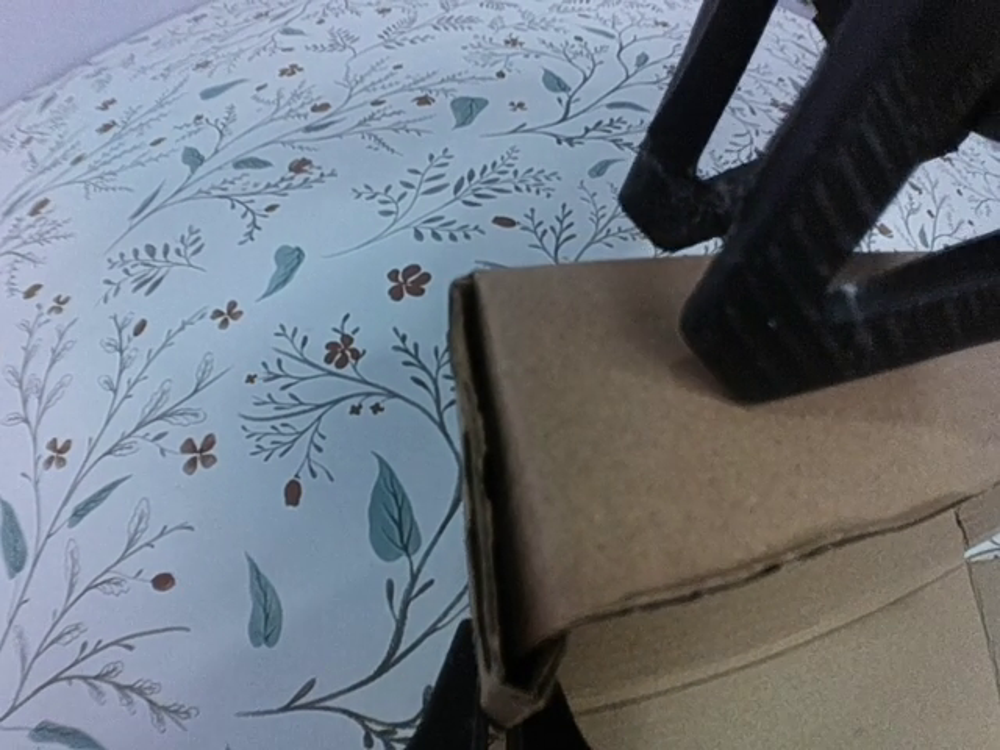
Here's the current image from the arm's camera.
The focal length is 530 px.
Find the gripper displacement, left-right and up-down in the camera view, that aligns it with the cardboard seen at <724, 553>. Tell me briefly.
Answer: Just 0.8 inches right and 2.0 inches up.
How far is the cardboard seen at <724, 553> from where the picture was taken? Tell me briefly.
Answer: Looks like 1.8 inches.
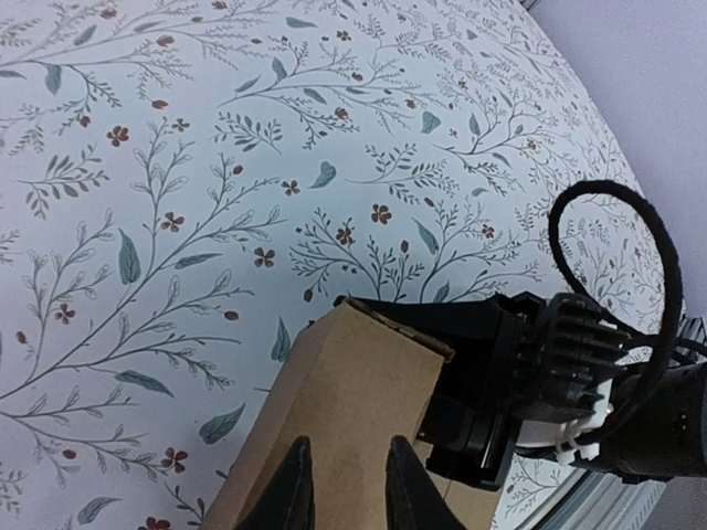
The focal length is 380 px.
How far is the cardboard seen at <355, 385> from where the picture was taken? Tell me briefly.
Answer: Looks like 6.0 inches.
